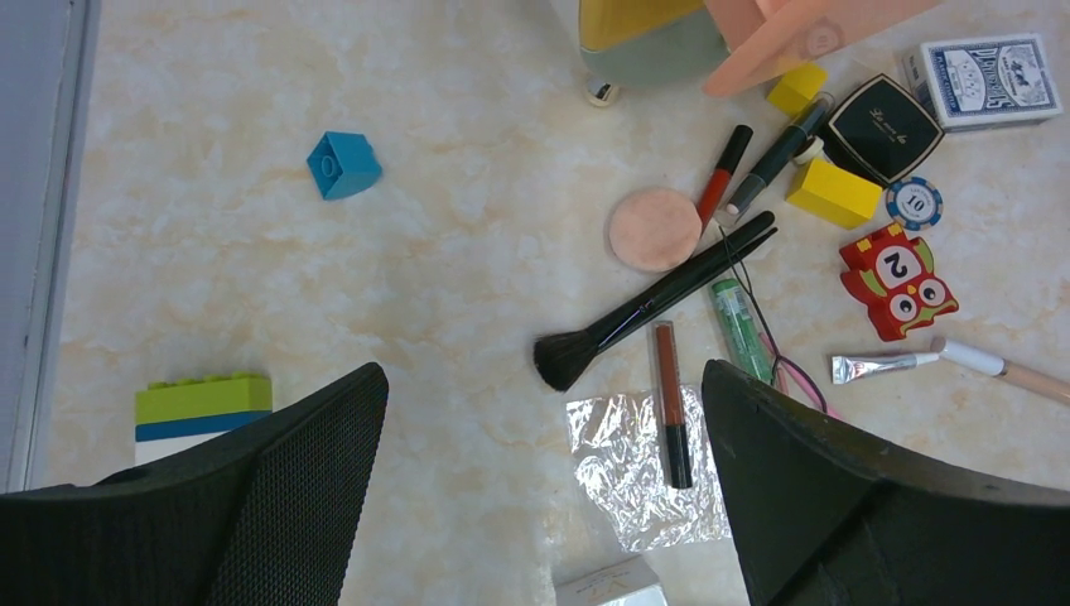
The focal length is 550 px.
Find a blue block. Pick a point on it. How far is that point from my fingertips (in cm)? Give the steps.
Where the fingertips would meet: pixel (543, 374), depth ≈ 14.9 cm
Blue block: pixel (342, 164), depth ≈ 33.8 cm
Ahead = object depth − fingertip depth = 33.8 − 14.9 = 18.9 cm
Right of the fingertips ≈ -12.5 cm
Down from the fingertips ≈ -10.5 cm
Distance = √(ahead² + right² + down²) = √(18.9² + (-12.5)² + (-10.5)²) = 25.0 cm
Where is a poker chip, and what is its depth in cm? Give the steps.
Position in the image: (914, 202)
Opposite edges: (895, 184), (935, 224)
Apparent span = √((935 − 895)² + (224 − 184)²) = 57 px
True span ≈ 3.9 cm
Depth = focal length × true span / apparent span = 550 × 3.9 / 57 = 37.6 cm
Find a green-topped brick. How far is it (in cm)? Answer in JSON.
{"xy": [202, 407], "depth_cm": 30.8}
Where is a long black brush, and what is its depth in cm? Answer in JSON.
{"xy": [656, 303], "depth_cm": 35.2}
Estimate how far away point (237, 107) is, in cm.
37.6
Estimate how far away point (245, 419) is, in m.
0.309
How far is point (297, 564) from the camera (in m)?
0.095
